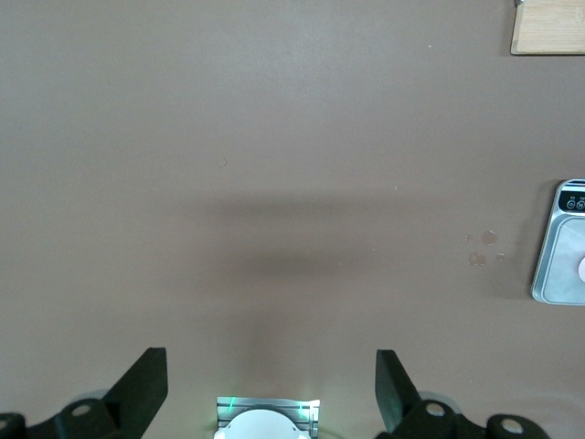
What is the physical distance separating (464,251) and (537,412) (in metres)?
0.37

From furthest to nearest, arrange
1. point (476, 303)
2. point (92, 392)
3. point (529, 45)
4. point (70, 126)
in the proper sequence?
point (92, 392), point (476, 303), point (70, 126), point (529, 45)

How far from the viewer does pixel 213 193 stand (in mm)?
556

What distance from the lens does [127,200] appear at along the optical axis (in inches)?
22.14

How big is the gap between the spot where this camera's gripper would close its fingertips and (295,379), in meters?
0.54

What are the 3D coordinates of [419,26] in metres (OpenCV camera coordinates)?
(0.169, -0.269, 0.481)

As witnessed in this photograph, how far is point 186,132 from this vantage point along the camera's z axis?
1.737 feet

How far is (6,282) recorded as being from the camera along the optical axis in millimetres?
609

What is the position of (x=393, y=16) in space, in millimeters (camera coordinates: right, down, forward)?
(133, -282, 478)

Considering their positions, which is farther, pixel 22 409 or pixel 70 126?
pixel 22 409

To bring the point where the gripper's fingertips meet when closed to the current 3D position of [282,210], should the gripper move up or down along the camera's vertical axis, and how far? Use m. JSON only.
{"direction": "up", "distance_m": 0.082}

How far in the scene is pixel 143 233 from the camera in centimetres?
57.8

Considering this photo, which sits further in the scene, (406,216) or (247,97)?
(406,216)

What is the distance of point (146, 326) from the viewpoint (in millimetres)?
629

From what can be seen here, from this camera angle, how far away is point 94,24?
1.605 feet

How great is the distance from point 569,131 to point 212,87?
1.727 ft

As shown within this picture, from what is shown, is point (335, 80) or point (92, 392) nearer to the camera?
point (335, 80)

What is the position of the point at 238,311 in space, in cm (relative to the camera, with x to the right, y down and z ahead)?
(-9.9, 15.3, 61.5)

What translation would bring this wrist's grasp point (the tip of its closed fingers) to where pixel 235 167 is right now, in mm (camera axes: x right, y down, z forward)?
(-82, -148, 379)

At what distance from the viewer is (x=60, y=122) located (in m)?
0.53

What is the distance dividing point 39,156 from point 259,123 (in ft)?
1.14

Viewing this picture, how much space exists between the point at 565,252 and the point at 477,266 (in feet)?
0.40

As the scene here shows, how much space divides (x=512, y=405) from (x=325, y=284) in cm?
43.3

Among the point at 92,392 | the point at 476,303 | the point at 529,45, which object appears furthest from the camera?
the point at 92,392

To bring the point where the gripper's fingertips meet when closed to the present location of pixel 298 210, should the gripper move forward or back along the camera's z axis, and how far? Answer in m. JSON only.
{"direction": "forward", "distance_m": 0.397}

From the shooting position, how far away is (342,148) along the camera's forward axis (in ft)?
1.74

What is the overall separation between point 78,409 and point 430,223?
54.0 cm
